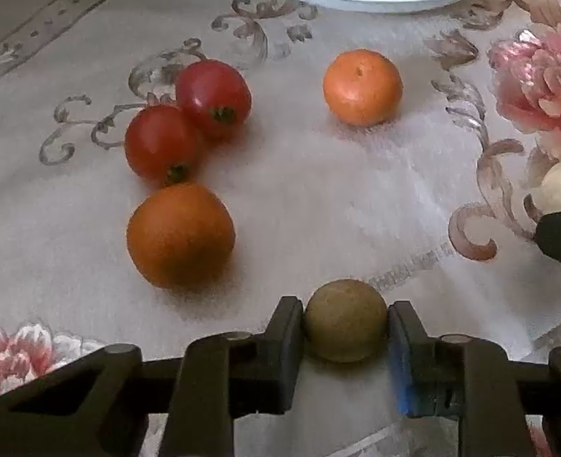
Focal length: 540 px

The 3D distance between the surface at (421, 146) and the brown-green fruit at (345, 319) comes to 9 cm.
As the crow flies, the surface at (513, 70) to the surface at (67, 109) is 20 cm.
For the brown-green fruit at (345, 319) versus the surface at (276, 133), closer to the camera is the brown-green fruit at (345, 319).
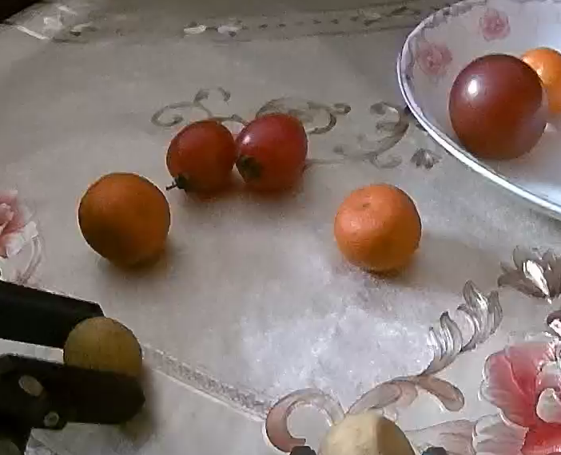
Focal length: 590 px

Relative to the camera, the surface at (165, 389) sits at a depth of 18 cm.
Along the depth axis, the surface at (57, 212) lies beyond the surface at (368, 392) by 7 cm.
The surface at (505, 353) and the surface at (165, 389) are 11 cm apart.
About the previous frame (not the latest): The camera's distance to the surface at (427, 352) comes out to 11 cm.
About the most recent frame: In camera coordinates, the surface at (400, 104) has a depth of 26 cm.
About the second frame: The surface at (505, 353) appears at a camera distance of 17 cm.
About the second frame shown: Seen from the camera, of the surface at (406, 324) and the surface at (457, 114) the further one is the surface at (457, 114).
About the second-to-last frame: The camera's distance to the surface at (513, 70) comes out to 21 cm.
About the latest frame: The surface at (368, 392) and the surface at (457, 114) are 11 cm apart.
